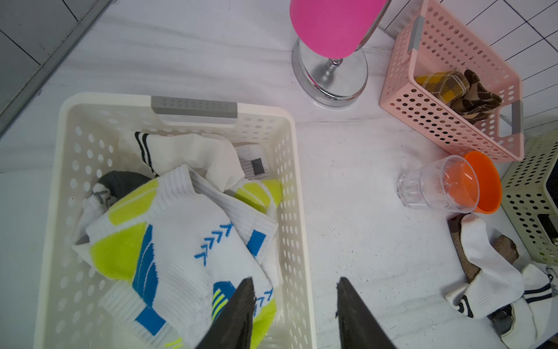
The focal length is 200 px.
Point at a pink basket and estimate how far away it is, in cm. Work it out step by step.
Location: (436, 45)
Edge pixels: (431, 140), (492, 50)
Apparent size = sqrt((492 - 431)^2 + (140 - 50)^2) = 109 px
Actual size ≈ 22.7 cm
Distance from the camera = focal length * actual size / apparent size = 200 * 22.7 / 109 = 41.7 cm
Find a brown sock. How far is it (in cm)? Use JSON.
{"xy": [504, 246], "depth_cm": 41.1}
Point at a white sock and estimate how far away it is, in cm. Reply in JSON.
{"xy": [495, 288], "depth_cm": 35.5}
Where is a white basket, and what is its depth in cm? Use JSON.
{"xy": [74, 324], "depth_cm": 15.6}
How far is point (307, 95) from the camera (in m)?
0.34
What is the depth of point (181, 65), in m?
0.28
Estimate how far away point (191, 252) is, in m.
0.17
